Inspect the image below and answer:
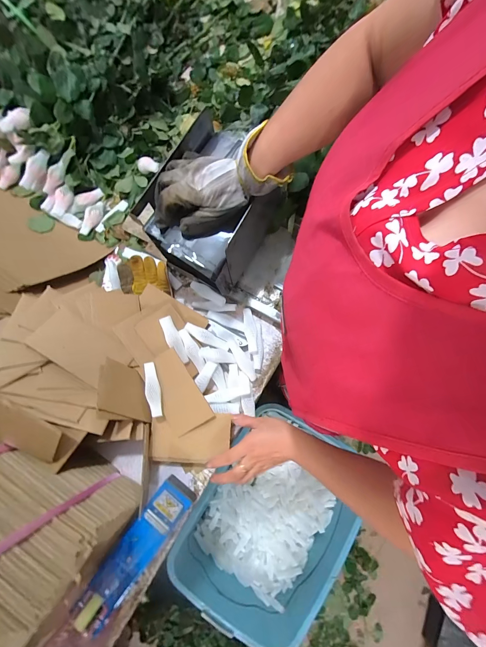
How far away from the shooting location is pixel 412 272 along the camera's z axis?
0.15 m

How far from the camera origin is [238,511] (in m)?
1.01

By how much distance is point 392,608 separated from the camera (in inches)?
46.01

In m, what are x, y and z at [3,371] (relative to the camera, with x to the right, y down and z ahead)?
(-0.343, 0.071, 0.397)

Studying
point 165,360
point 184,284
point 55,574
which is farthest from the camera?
point 184,284

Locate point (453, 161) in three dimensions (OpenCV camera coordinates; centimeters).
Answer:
(12.4, -9.5, 16.0)

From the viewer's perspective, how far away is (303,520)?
38.83 inches

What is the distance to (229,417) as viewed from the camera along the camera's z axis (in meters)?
0.47

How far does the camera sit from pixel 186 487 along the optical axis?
1.611ft

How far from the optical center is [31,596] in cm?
26.0

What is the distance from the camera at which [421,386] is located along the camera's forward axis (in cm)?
14.8

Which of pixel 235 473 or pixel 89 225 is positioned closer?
pixel 235 473

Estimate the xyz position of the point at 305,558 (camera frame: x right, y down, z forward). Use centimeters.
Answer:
(22.9, 86.9, 96.8)

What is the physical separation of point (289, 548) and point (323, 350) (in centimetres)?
111.4

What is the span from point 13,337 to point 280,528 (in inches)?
41.14

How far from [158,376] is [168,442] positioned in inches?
4.54

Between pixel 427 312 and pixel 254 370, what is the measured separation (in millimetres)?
400

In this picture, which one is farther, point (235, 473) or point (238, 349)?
point (238, 349)

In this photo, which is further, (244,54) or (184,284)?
(244,54)

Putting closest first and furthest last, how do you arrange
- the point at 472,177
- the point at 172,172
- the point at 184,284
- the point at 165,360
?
the point at 472,177 < the point at 172,172 < the point at 165,360 < the point at 184,284

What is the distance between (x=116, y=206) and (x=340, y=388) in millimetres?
610

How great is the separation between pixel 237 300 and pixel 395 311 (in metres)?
0.41

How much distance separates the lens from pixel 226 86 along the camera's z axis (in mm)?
638
